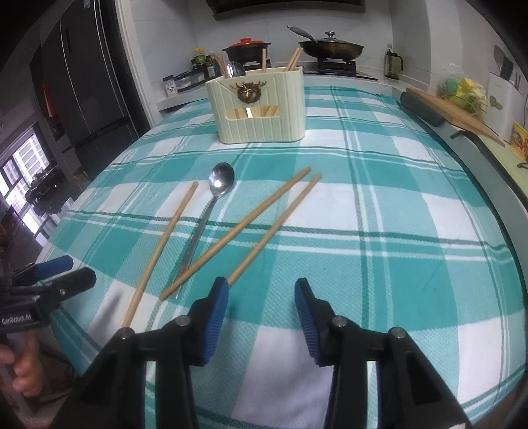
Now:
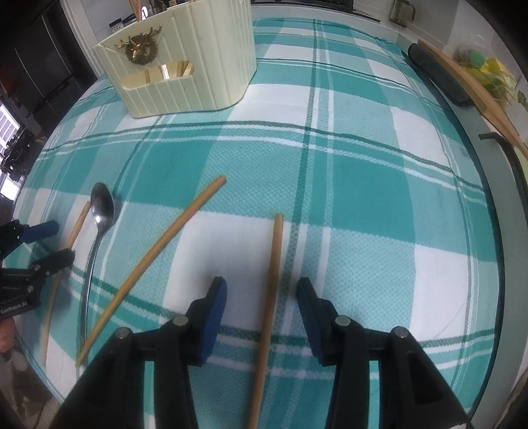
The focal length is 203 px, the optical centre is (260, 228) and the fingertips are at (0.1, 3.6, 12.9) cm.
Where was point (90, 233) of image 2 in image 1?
[205, 196]
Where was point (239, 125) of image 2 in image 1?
[309, 148]
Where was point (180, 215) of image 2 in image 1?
[287, 183]
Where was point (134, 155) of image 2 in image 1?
[238, 160]
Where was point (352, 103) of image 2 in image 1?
[369, 136]
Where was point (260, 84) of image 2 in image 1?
[311, 129]
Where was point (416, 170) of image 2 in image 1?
[413, 164]
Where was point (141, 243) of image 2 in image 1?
[258, 197]
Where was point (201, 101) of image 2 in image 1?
[282, 134]
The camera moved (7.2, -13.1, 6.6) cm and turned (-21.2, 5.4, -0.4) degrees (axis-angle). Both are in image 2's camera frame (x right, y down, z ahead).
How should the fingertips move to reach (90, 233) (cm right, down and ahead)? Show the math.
Same point in image 1: (205, 196)
Lens distortion: large, but it mostly cancels out here
Without the rotation = (205, 196) rotated by (21.2, -5.4, 0.4) degrees = (174, 107)
Disparity in y = 107 − 233 = -126 px
Pixels from centre = 107 − 228 = -121 px
Depth = (focal length × move down − pixels from centre × move ahead) / disparity = (203 × (-13.1) − (-121) × 6.6) / (-126) = (-2659.3 − (-798.6)) / (-126) = -1860.7 / (-126) = 14.8 cm
Right of the camera ≈ -16.8 cm
Down from the camera ≈ 0.6 cm
Offset = (right, down, depth) − fingertips = (-16.8, 0.6, 14.8) − (0.1, 3.6, 12.9) = (-16.9, -3.0, 1.9) cm
Would the fingertips close on that exact spot? no
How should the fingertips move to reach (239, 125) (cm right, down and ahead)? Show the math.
Same point in image 1: (309, 148)
Lens distortion: small
Without the rotation = (309, 148) rotated by (21.2, -5.4, 0.4) degrees = (300, 44)
Disparity in y = 44 − 125 = -81 px
Pixels from centre = 44 − 228 = -184 px
Depth = (focal length × move down − pixels from centre × move ahead) / disparity = (203 × (-13.1) − (-184) × 6.6) / (-81) = (-2659.3 − (-1214.4)) / (-81) = -1444.9 / (-81) = 17.8 cm
Right of the camera ≈ -2.0 cm
Down from the camera ≈ -9.8 cm
Offset = (right, down, depth) − fingertips = (-2.0, -9.8, 17.8) − (0.1, 3.6, 12.9) = (-2.1, -13.4, 4.9) cm
Would the fingertips close on that exact spot? no
